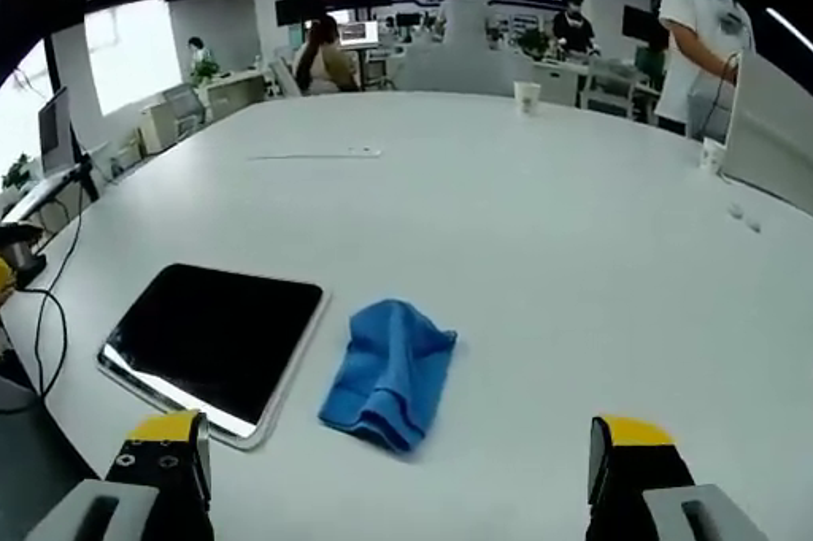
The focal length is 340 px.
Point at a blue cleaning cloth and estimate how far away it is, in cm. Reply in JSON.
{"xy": [383, 400], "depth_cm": 18.6}
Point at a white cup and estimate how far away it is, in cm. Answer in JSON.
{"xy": [527, 91], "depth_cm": 72.7}
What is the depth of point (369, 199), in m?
0.444
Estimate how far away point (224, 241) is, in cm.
39.5
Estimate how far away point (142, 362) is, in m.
0.244
